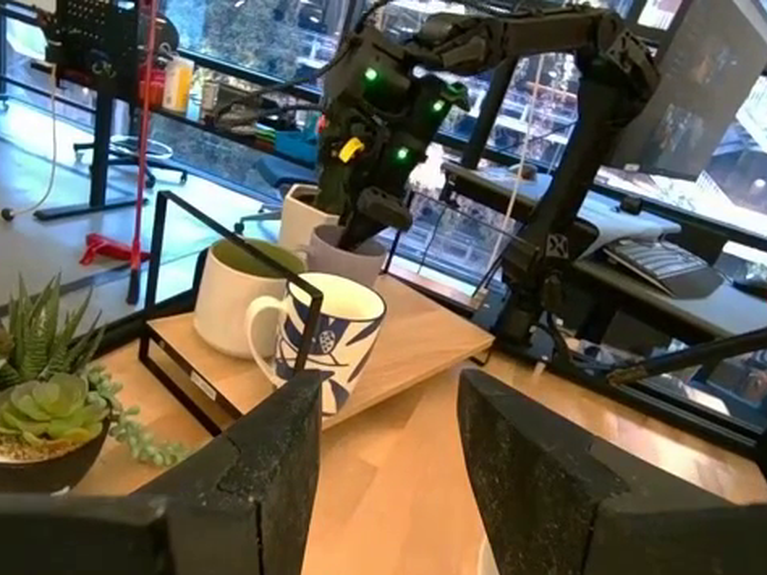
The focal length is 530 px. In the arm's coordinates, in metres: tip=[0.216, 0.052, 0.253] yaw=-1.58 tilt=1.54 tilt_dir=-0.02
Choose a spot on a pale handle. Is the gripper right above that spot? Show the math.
Pale handle: pixel (264, 302)
Spot straight below the gripper: below the picture
Gap right in the picture ≈ -0.038 m
Gap up in the picture ≈ 0.287 m
Picture right, in the arm's axes = (cos(yaw), sin(yaw)) = (cos(-1.58), sin(-1.58)) = (-0.009, -1.000)
Picture up, in the arm's axes = (-sin(yaw), cos(yaw)) = (1.000, -0.009)
Move = gap right × picture right + gap up × picture up = -0.038 × (-0.009, -1.000) + 0.287 × (1.000, -0.009) = (0.287, 0.035) m
New position = tip + move = (0.216, 0.052) + (0.287, 0.035) = (0.503, 0.087) m
Length of the move = √(0.287² + 0.035²) = 0.289 m
Lined up (within 0.02 m)? 0.289 ≥ 0.02, so no
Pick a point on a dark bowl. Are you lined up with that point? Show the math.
Dark bowl: pixel (52, 475)
Spot straight below the gripper: below the picture
Gap right in the picture ≈ -0.136 m
Gap up in the picture ≈ 0.169 m
Picture right, in the arm's axes = (cos(yaw), sin(yaw)) = (cos(-1.58), sin(-1.58)) = (-0.009, -1.000)
Picture up, in the arm's axes = (-sin(yaw), cos(yaw)) = (1.000, -0.009)
Move = gap right × picture right + gap up × picture up = -0.136 × (-0.009, -1.000) + 0.169 × (1.000, -0.009) = (0.170, 0.134) m
New position = tip + move = (0.216, 0.052) + (0.170, 0.134) = (0.386, 0.186) m
Length of the move = √(0.170² + 0.134²) = 0.216 m
Lined up (within 0.02 m)? 0.216 ≥ 0.02, so no
